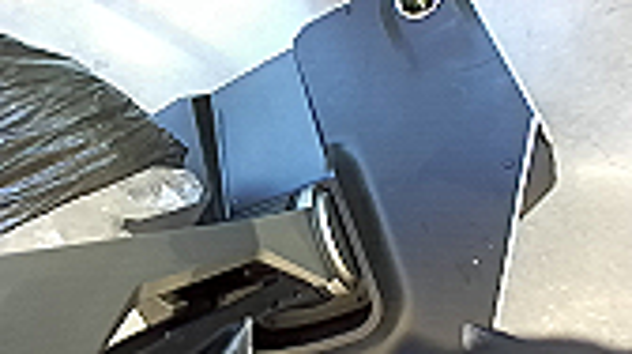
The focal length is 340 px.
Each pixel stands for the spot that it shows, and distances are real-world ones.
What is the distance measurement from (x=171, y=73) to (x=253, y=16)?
28.7 cm

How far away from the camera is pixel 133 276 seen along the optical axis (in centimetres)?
17.5

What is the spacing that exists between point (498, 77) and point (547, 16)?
0.349 meters

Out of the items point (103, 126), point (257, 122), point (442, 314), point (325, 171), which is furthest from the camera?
point (257, 122)

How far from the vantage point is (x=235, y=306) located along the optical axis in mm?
245

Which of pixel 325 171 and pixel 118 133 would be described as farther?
pixel 325 171

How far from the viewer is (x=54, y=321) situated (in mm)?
140

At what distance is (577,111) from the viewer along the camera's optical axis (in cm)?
58.3

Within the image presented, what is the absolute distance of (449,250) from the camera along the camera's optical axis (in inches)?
14.67

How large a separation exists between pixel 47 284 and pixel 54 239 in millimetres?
181

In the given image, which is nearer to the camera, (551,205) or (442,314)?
(442,314)

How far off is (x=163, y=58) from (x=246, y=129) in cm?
52.7

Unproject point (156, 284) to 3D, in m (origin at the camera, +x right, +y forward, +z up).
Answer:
(-0.086, 0.184, -0.058)

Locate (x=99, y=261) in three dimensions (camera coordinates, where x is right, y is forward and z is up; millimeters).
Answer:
(-105, 166, -42)

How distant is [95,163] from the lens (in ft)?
0.938

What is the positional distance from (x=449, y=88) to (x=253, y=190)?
0.311m

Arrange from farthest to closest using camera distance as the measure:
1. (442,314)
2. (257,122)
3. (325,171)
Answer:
1. (257,122)
2. (325,171)
3. (442,314)

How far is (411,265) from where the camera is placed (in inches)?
15.05

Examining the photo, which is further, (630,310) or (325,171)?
(630,310)

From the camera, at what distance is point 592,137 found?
57.3 centimetres

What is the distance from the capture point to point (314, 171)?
47.0cm

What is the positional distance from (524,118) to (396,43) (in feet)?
0.568

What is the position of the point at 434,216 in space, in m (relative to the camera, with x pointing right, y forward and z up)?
(0.134, 0.383, -0.045)
